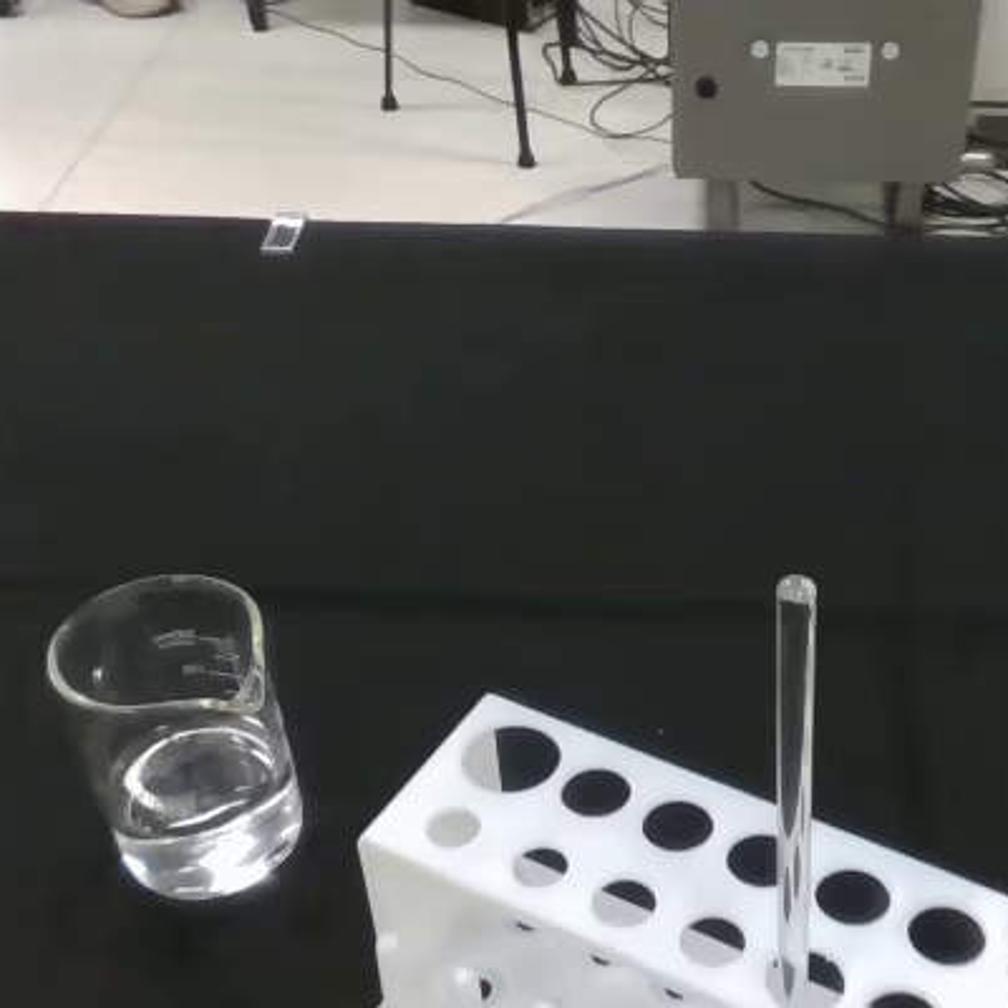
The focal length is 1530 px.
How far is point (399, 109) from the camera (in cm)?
289.8
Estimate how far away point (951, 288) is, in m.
0.882
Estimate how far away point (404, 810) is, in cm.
46.7
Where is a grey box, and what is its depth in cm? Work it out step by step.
Position in the image: (815, 127)
Opposite edges: (674, 91), (971, 91)
Apparent size = 971 − 674 = 297 px
True size ≈ 45.8 cm
Distance from the camera = focal length × true size / apparent size = 1530 × 45.8 / 297 = 235.9 cm
